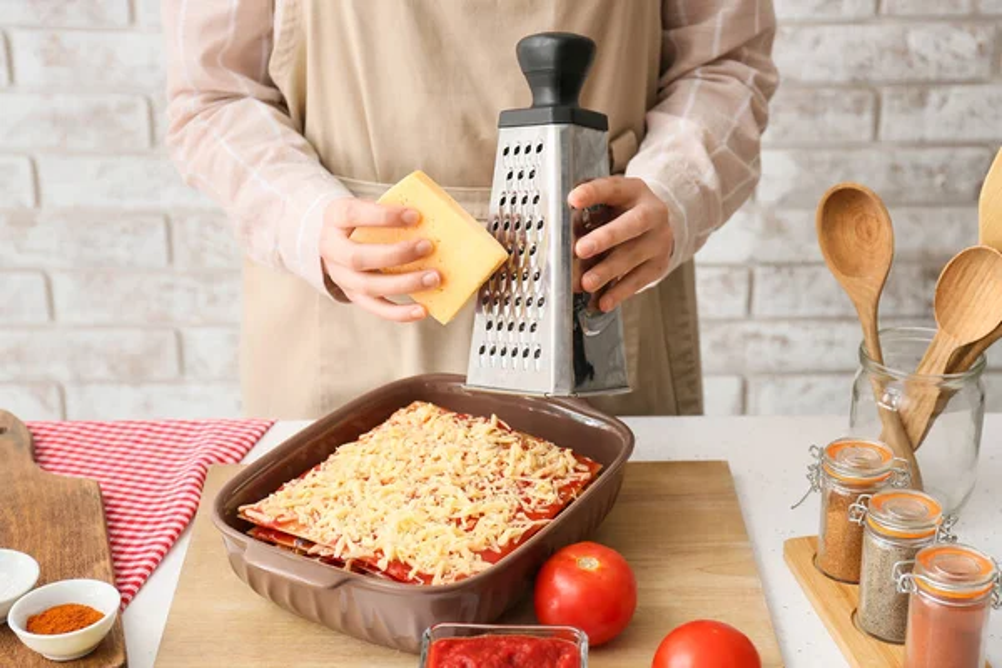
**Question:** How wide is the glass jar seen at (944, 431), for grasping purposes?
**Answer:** ~0.10 m

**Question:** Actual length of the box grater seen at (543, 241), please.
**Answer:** ~0.23 m

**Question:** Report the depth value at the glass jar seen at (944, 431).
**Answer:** ~1.23 m

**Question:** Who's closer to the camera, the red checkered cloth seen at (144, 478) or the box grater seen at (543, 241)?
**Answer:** The box grater

